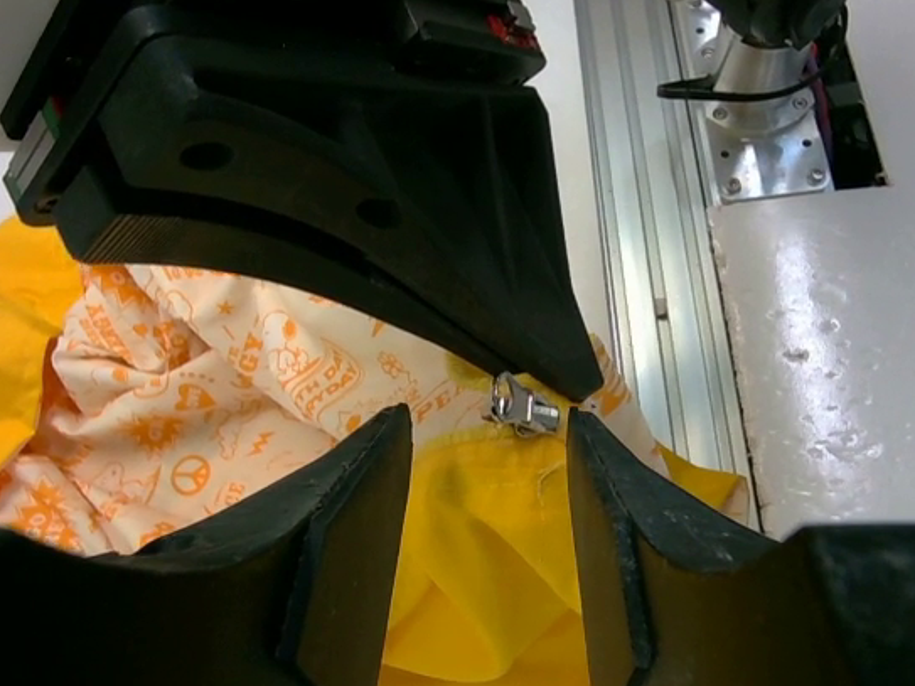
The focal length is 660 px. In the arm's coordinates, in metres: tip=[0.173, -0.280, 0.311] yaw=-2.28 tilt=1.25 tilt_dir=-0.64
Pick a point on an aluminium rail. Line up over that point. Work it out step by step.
Aluminium rail: at (637, 189)
Where the gripper would land: (504, 440)
Error right in the image ≈ 0.042 m
Error up in the image ≈ 0.257 m
Image right, in the arm's axes = (cos(yaw), sin(yaw)) = (cos(-2.28), sin(-2.28)) = (-0.651, -0.759)
Image up, in the arm's axes = (-sin(yaw), cos(yaw)) = (0.759, -0.651)
Move = error right × image right + error up × image up = 0.042 × (-0.651, -0.759) + 0.257 × (0.759, -0.651) = (0.168, -0.199) m
Goal = tip + move = (0.173, -0.280) + (0.168, -0.199) = (0.341, -0.479) m
Length of the move = √(0.168² + (-0.199)²) = 0.260 m
Already lined up (within 0.02 m)? 0.260 ≥ 0.02, so no
